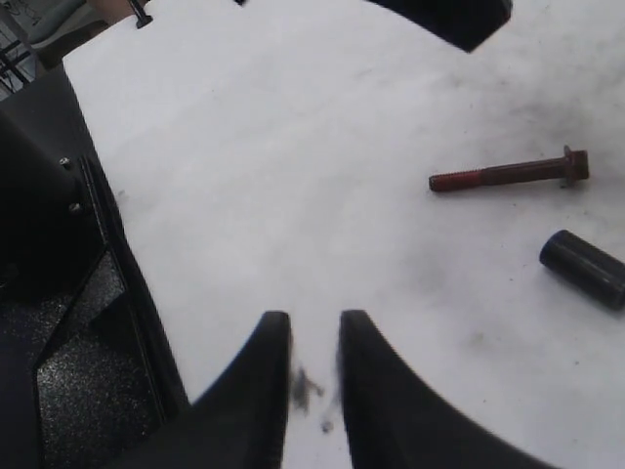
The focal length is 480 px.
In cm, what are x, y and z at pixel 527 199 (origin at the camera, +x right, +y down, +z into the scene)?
(10.9, -0.7, 24.3)

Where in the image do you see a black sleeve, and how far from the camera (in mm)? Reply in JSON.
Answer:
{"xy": [585, 267], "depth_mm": 198}

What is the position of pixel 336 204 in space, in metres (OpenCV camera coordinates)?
(0.014, -0.005, 0.287)

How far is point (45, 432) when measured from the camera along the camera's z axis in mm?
251

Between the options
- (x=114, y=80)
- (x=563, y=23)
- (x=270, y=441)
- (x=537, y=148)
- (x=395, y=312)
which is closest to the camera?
(x=270, y=441)

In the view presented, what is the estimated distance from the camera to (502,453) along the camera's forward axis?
62 mm

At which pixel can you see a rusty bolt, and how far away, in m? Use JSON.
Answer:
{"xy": [508, 175], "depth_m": 0.248}

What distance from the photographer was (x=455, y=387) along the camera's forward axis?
199 millimetres

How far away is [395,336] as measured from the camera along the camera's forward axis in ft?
0.730

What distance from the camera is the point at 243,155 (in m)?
0.350

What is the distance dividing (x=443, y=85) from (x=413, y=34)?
0.073 m

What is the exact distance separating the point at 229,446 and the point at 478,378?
160mm

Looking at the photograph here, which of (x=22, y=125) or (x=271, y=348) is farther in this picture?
(x=22, y=125)

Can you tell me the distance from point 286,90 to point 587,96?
211 mm

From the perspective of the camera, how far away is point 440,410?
74 millimetres

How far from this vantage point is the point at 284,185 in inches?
12.37

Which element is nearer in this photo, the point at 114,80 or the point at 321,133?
the point at 321,133

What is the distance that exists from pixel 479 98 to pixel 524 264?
0.408 feet

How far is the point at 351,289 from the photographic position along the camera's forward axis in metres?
0.246
